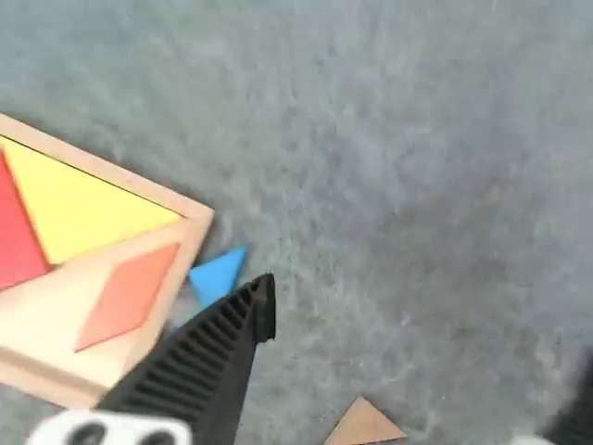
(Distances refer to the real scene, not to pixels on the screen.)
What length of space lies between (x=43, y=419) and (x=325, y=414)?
0.151m

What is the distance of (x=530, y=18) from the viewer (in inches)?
10.56

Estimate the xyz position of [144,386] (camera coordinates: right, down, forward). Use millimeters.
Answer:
(-29, 33, 82)

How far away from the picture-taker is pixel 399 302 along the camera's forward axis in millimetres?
250

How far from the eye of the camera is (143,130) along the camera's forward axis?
9.23 inches

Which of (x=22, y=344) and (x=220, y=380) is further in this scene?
(x=22, y=344)

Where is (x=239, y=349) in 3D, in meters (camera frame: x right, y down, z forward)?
(-0.012, 0.031, 0.098)

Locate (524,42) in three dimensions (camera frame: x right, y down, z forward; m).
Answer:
(0.147, -0.111, 0.267)

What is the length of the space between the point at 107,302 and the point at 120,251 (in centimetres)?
2.8

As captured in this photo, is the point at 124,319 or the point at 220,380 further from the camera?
the point at 124,319

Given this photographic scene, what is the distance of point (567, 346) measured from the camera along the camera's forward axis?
262 mm

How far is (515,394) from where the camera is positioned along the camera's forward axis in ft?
0.840

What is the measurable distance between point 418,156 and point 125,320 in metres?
0.191

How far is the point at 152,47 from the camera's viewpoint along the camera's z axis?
23.6cm

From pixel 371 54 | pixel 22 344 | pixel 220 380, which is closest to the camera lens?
pixel 220 380

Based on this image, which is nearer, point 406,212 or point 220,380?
point 220,380

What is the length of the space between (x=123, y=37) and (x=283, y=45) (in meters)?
0.089

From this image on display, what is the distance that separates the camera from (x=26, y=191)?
0.217m

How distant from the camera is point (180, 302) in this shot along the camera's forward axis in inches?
9.12

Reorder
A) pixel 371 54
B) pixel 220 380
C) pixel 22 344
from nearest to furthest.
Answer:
pixel 220 380 → pixel 22 344 → pixel 371 54

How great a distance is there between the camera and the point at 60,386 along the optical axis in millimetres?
216

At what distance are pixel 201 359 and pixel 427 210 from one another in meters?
0.195

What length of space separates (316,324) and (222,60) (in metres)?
0.161
